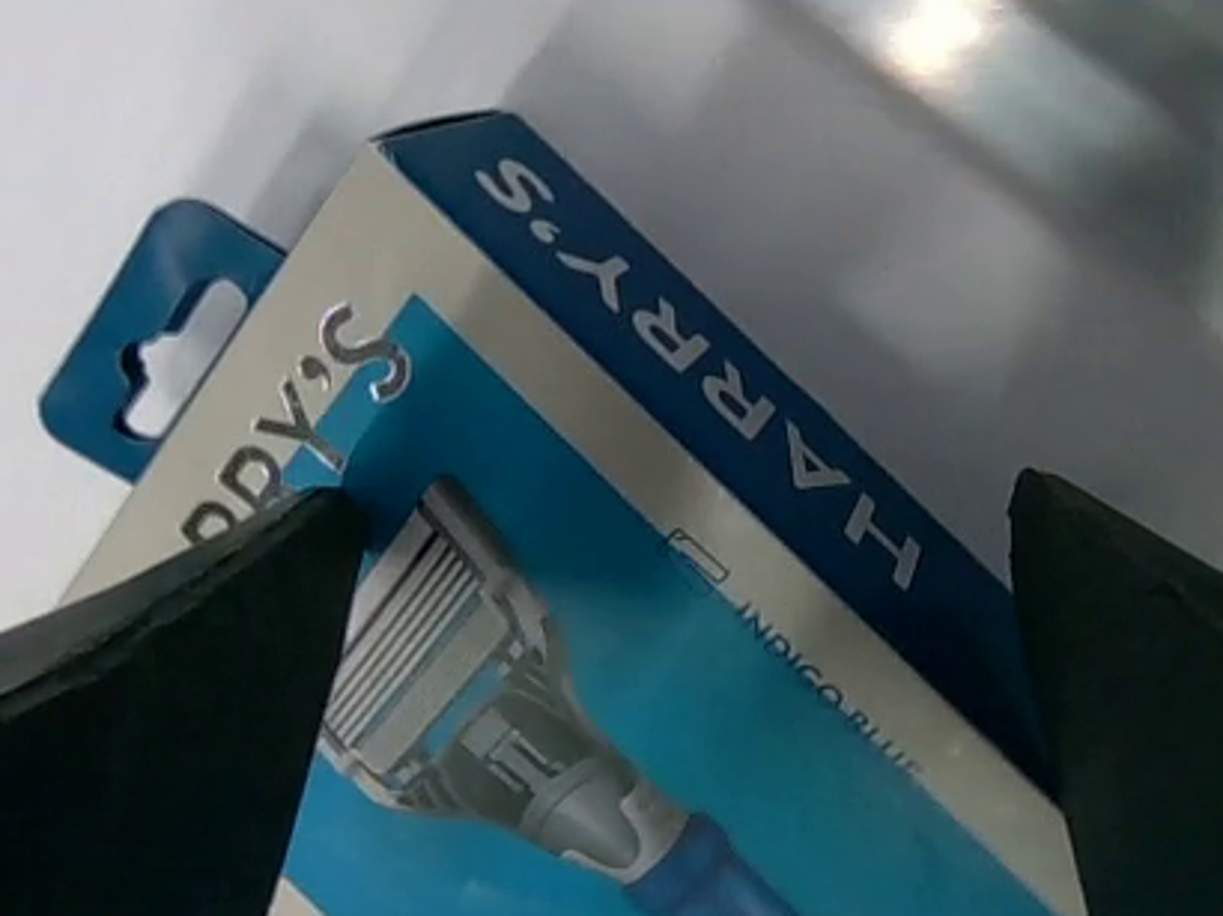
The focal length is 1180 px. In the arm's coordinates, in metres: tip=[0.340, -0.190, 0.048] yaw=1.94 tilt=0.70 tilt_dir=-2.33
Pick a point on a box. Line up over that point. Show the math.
Box: pixel (678, 762)
Spot straight below the gripper: (680, 504)
Offset right in the image ≈ 0.005 m
Offset up in the image ≈ -0.029 m
Image right, in the arm's axes = (cos(yaw), sin(yaw)) = (cos(1.94), sin(1.94)) = (-0.361, 0.933)
Image up, in the arm's axes = (-sin(yaw), cos(yaw)) = (-0.933, -0.361)
Move = offset right × image right + offset up × image up = 0.005 × (-0.361, 0.933) + (-0.029) × (-0.933, -0.361) = (0.025, 0.015) m
Target = tip + move = (0.340, -0.190) + (0.025, 0.015) = (0.365, -0.175) m
Length of the move = √(0.025² + 0.015²) = 0.029 m
Lined up before the move (within 0.02 m)? 0.029 ≥ 0.02, so no
